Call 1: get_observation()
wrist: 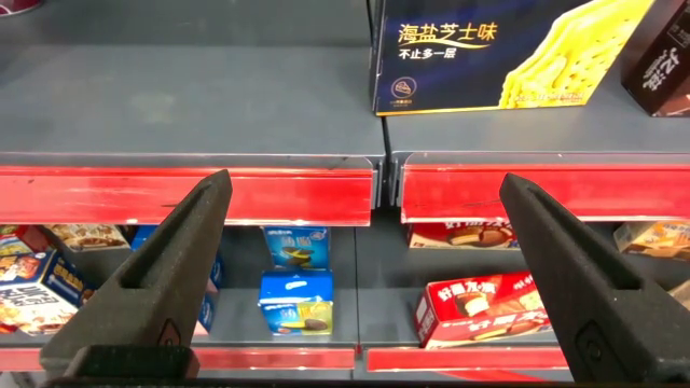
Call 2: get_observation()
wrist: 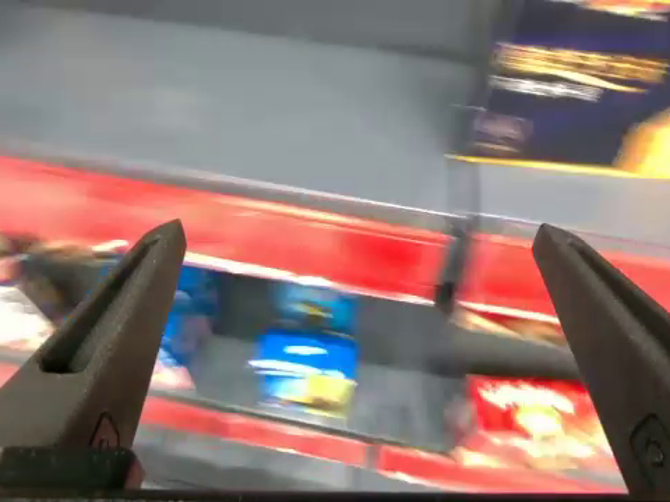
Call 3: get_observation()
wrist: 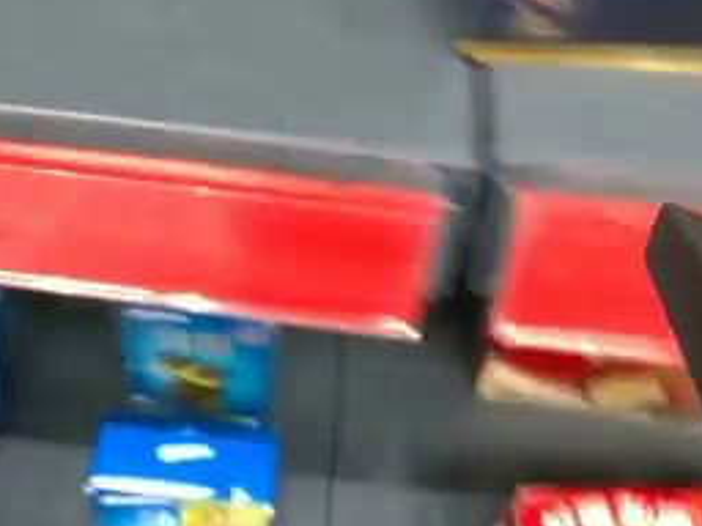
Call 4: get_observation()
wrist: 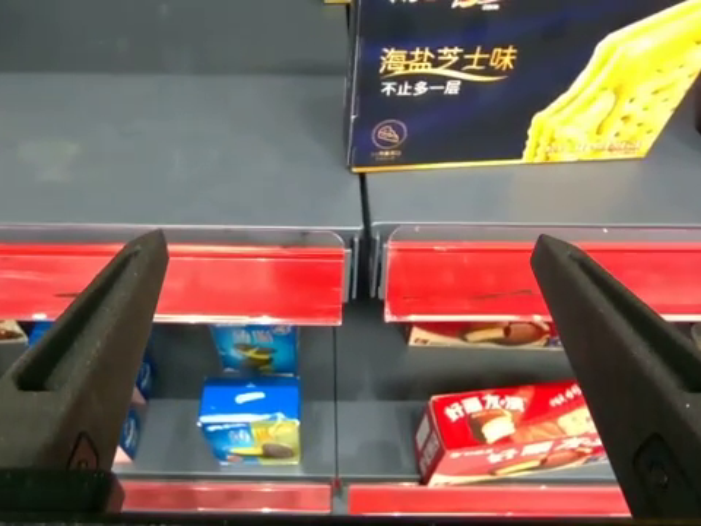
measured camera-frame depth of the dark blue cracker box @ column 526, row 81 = 0.21 m
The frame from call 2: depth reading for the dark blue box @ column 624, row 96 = 0.20 m
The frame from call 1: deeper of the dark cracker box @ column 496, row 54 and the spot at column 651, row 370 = the dark cracker box @ column 496, row 54
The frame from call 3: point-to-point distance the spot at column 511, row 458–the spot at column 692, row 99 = 0.42 m
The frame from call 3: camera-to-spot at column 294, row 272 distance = 0.23 m
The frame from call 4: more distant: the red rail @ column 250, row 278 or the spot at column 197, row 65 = the spot at column 197, row 65
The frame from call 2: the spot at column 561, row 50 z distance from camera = 0.18 m
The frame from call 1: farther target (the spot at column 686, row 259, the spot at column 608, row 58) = the spot at column 686, row 259
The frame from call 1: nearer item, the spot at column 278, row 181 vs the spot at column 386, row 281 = the spot at column 278, row 181
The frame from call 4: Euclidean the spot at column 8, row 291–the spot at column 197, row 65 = 0.19 m
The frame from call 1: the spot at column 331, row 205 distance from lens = 0.23 m
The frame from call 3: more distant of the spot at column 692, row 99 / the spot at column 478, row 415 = the spot at column 478, row 415
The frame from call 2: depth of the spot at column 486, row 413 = 0.46 m
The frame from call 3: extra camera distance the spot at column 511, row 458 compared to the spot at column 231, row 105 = 0.39 m
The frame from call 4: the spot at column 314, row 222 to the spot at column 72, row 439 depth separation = 0.15 m
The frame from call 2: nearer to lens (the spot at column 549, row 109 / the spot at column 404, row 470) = the spot at column 549, row 109
